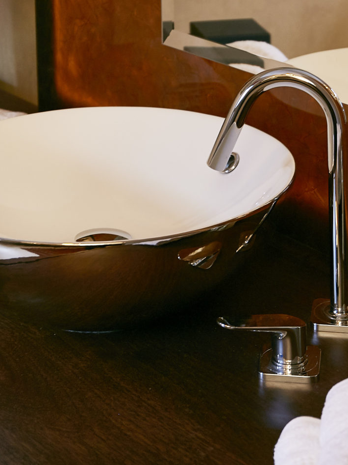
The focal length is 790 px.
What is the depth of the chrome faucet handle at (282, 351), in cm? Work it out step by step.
Opposite edges: (217, 319), (318, 376)
Real size ≈ 12.5 cm
Apparent size = sqrt((318 - 217)^2 + (376 - 319)^2) = 116 px
Distance = focal length * real size / apparent size = 790 * 12.5 / 116 = 85.1 cm
